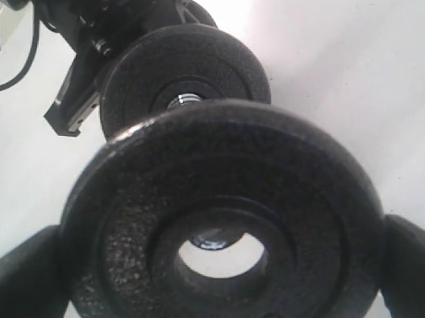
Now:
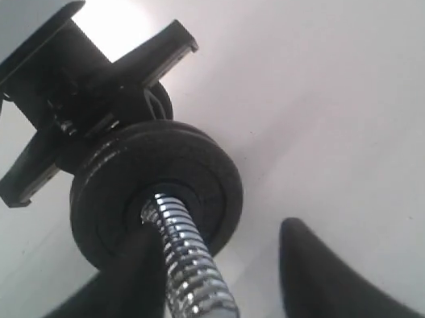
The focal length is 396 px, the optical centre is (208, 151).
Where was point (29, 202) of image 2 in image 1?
[78, 132]
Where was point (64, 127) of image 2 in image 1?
[98, 46]
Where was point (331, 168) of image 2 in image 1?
[385, 85]
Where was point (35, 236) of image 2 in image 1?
hidden
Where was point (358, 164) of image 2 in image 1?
[417, 77]
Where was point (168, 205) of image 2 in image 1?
[186, 99]
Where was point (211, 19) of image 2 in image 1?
out of view
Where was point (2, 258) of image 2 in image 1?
[66, 197]
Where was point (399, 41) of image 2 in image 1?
out of view
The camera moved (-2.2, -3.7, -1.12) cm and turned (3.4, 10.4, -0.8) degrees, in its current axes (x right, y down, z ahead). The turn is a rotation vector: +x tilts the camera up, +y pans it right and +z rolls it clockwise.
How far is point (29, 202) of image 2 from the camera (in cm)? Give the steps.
In image 1: (78, 132)
Lens distortion: small
Without the rotation = (78, 132) rotated by (-3.4, -10.4, 0.8) degrees = (-7, 153)
Parallax in y = 153 - 202 = -49 px
Pixels from centre = 153 - 151 = 2 px
Depth = (focal length · move down - pixels from centre · move ahead) / parallax = (396 · (-3.7) - 2 · (-1.12)) / (-49) = (-1465.2 - (-2.24)) / (-49) = -1462.96 / (-49) = 29.9 cm
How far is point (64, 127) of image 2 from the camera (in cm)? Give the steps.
In image 1: (98, 46)
Lens distortion: small
Without the rotation = (98, 46) rotated by (-3.4, -10.4, 0.8) degrees = (19, 62)
Parallax in y = 62 - 127 = -65 px
Pixels from centre = 62 - 151 = -89 px
Depth = (focal length · move down - pixels from centre · move ahead) / parallax = (396 · (-3.7) - (-89) · (-1.12)) / (-65) = (-1465.2 - 99.68) / (-65) = -1564.88 / (-65) = 24.1 cm
